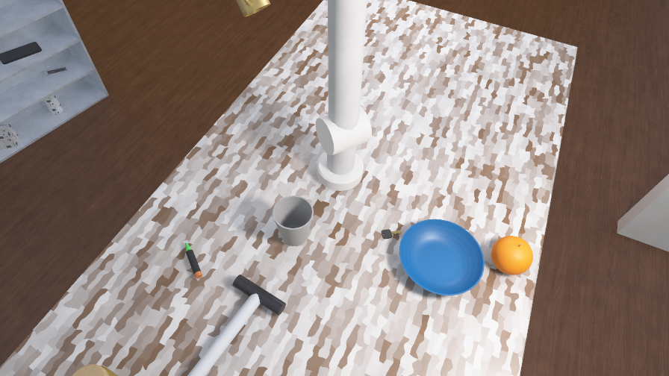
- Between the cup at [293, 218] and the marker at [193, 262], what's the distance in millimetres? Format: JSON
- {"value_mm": 226}
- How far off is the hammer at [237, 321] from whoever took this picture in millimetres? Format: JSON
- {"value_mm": 799}
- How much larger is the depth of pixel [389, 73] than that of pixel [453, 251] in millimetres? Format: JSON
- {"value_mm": 352}
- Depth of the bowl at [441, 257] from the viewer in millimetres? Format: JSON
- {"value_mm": 922}
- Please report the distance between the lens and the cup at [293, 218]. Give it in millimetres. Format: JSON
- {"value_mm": 942}
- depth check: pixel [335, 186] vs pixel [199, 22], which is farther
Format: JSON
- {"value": "pixel [199, 22]"}
